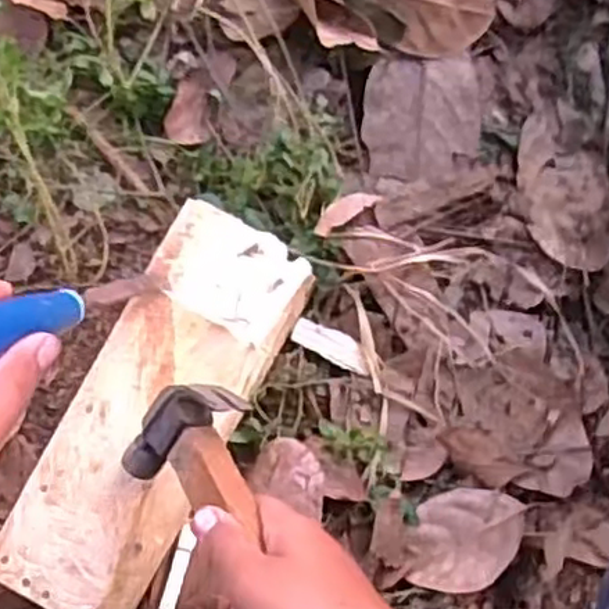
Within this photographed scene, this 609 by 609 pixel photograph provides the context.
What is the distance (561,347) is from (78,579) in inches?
13.73

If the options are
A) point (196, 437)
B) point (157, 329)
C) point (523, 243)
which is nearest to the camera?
point (196, 437)

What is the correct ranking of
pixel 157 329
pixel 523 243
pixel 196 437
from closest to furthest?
pixel 196 437 < pixel 157 329 < pixel 523 243

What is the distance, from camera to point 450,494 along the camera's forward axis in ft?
1.906

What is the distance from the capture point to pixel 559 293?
60.3 centimetres

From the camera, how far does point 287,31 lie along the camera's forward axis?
0.619 metres

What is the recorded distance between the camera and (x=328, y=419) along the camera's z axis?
0.601m

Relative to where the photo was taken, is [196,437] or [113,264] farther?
[113,264]

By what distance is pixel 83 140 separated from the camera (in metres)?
0.625

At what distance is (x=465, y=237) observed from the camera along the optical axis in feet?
2.028

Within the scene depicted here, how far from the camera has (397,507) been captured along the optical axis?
0.561m

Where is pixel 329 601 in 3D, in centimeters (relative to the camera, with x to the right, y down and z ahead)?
(1.1, 13.5, 39.4)

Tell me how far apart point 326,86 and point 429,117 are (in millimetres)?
73

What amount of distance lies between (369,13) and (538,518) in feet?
1.151

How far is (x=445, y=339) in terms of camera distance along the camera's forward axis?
1.954 ft

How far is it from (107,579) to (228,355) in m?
0.156

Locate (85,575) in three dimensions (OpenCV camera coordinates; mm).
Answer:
(-135, 166, 532)

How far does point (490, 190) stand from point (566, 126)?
6.6cm

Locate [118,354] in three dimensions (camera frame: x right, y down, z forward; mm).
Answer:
(-115, 31, 551)

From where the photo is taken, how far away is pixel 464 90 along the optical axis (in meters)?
0.617

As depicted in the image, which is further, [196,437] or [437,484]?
[437,484]

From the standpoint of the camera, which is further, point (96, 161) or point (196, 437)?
point (96, 161)

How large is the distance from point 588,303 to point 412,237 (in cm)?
12.6
